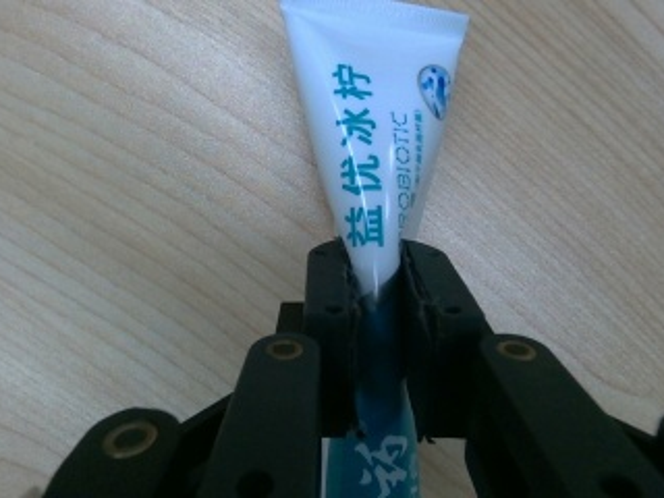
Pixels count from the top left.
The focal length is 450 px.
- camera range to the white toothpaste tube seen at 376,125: 8.8 centimetres
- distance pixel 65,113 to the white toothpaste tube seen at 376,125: 8.9 centimetres
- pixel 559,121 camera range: 12.5 centimetres
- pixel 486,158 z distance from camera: 12.5 centimetres
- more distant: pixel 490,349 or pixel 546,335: pixel 546,335
